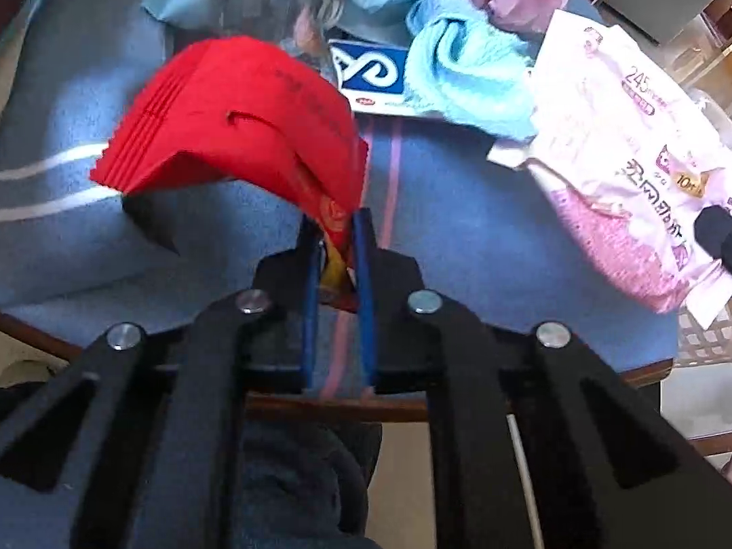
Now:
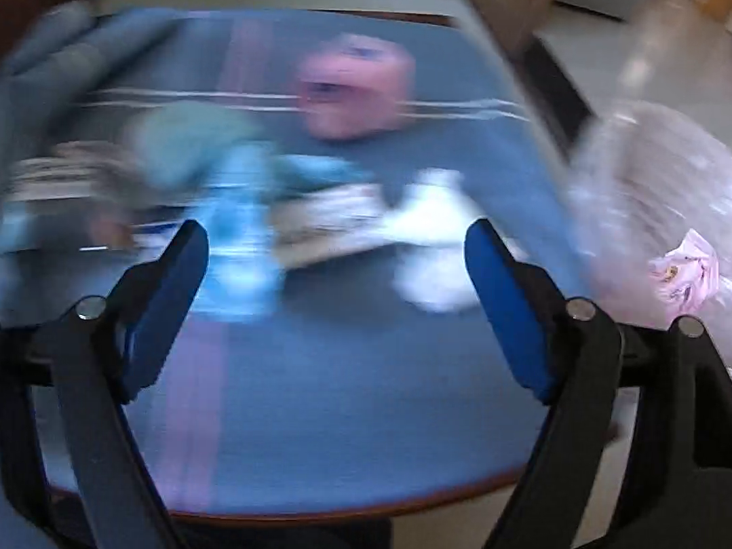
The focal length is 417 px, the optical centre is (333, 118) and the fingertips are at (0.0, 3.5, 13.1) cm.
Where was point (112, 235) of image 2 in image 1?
[308, 39]
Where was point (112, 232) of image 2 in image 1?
[308, 35]
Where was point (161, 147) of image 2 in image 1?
out of view
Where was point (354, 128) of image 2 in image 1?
[518, 20]
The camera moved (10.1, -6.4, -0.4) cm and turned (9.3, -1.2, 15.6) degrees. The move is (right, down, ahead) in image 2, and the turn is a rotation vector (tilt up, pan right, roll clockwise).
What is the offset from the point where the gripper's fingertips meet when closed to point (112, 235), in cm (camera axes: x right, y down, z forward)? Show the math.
Match in image 1: (308, 39)
Lens distortion: too large to triangulate
Estimated depth ~ 18.9 cm
Right of the camera ~ -11.5 cm
Down from the camera ~ 6.1 cm
From the fingertips = (right, down, depth) - fingertips = (-11.5, 6.1, 18.9) - (0.0, 3.5, 13.1) = (-11.5, 2.6, 5.8) cm
If I closed now, would that point be between the fingertips? no
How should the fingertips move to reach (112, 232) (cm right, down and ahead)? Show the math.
Match in image 1: (308, 35)
Lens distortion: too large to triangulate
Estimated depth ~ 19.0 cm
Right of the camera ~ -11.5 cm
Down from the camera ~ 6.0 cm
From the fingertips = (right, down, depth) - fingertips = (-11.5, 6.0, 19.0) - (0.0, 3.5, 13.1) = (-11.5, 2.5, 5.9) cm
If I closed now, would that point be between the fingertips? no
